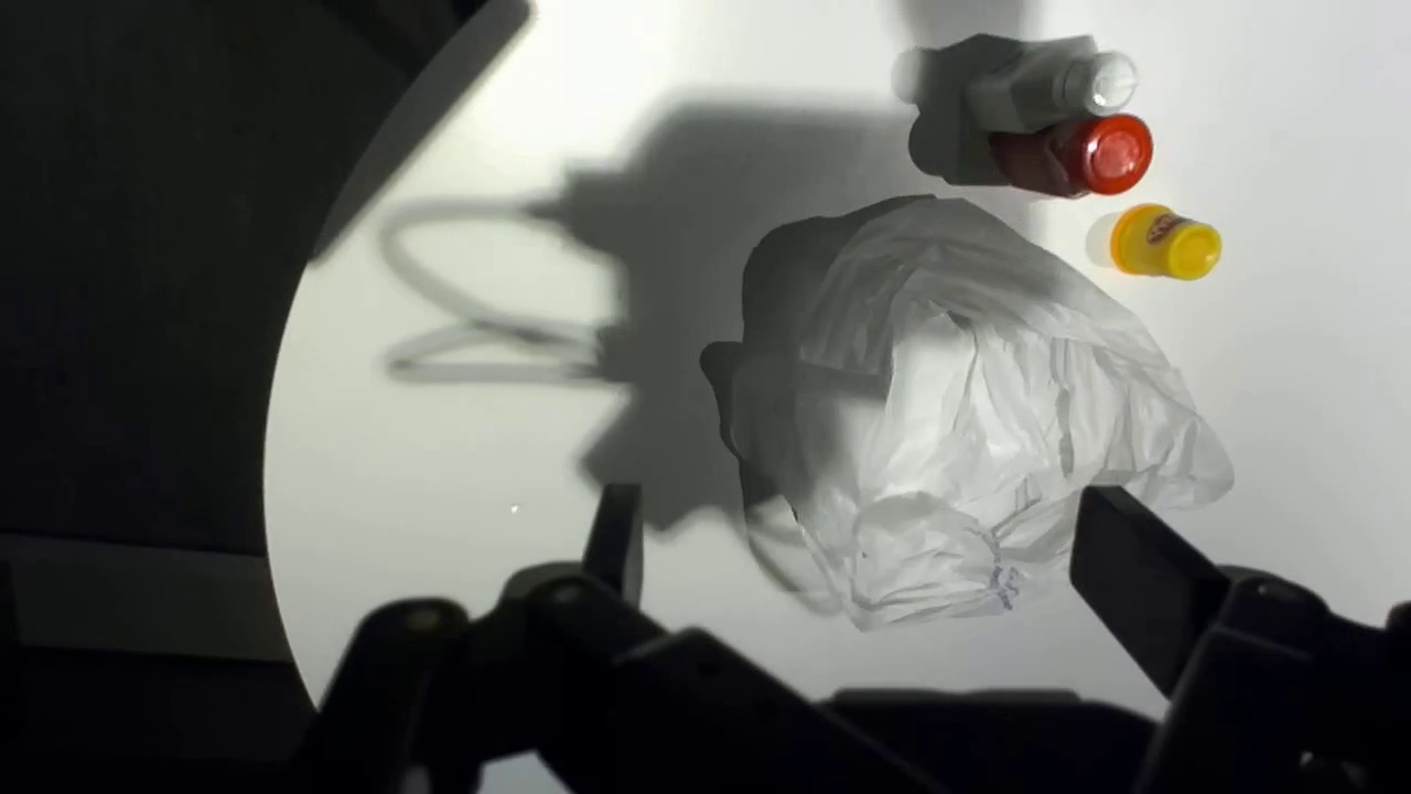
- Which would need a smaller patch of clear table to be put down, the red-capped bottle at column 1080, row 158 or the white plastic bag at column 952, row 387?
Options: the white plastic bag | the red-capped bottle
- the red-capped bottle
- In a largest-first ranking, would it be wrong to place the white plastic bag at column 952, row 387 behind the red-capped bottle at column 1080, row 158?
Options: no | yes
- yes
